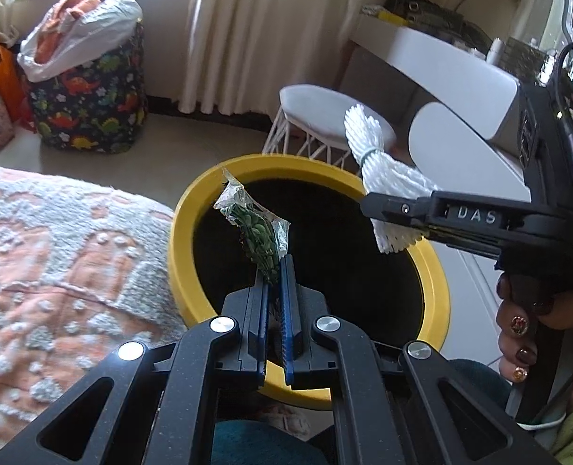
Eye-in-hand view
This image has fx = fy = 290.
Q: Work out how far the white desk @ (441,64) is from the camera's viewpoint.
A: I'd say 553 millimetres.
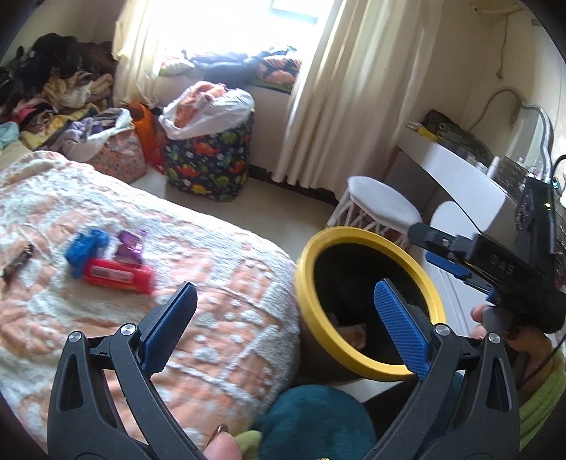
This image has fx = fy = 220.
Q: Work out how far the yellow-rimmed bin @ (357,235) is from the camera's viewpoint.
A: I'd say 377 millimetres.
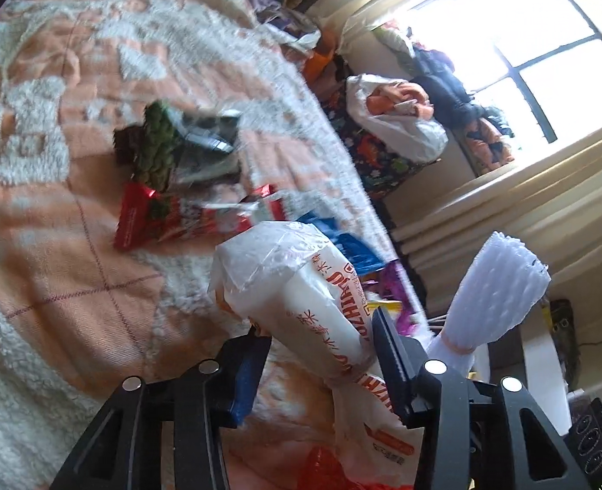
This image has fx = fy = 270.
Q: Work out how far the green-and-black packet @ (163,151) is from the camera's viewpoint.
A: I'd say 113 millimetres.
